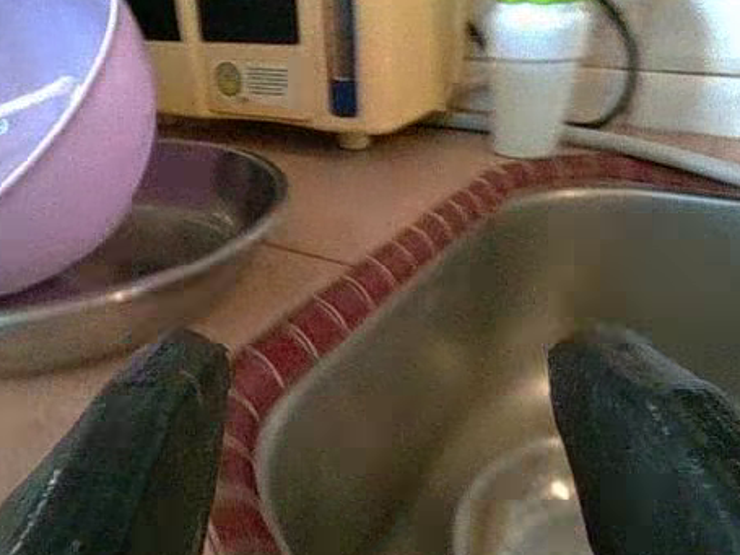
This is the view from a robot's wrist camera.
- the point at x=544, y=135 vs the point at x=303, y=380 farther: the point at x=544, y=135
- the point at x=113, y=65 vs the point at x=679, y=393 farther: the point at x=113, y=65
- the point at x=472, y=178 vs the point at x=59, y=464 farther: the point at x=472, y=178
- depth of the point at x=592, y=217: 36.9 centimetres
- line length the point at x=544, y=135 to the point at x=592, y=217: 5.3 centimetres
- the point at x=113, y=65 ↔ the point at x=59, y=464 distance: 16.7 centimetres
